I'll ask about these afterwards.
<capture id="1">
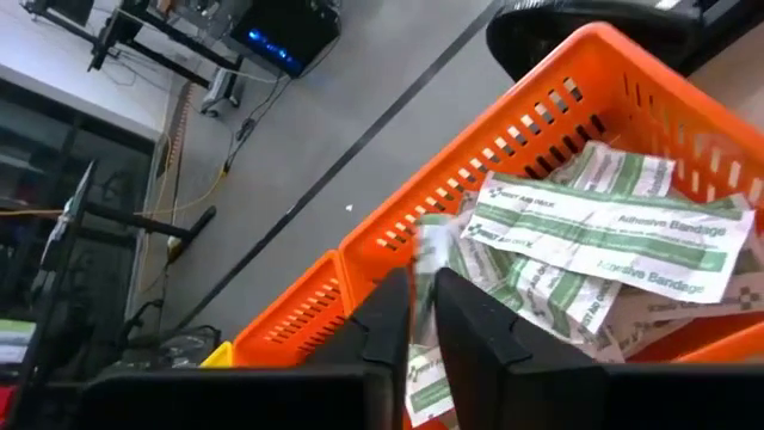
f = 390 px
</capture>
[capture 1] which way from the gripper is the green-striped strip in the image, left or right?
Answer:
right
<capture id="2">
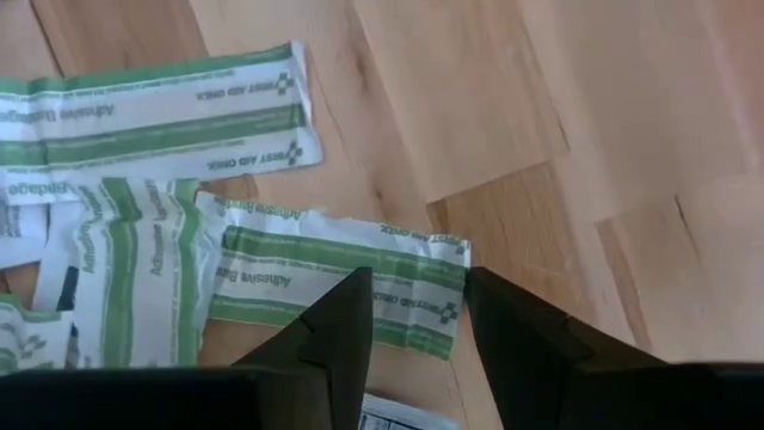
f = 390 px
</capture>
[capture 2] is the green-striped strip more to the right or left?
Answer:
left
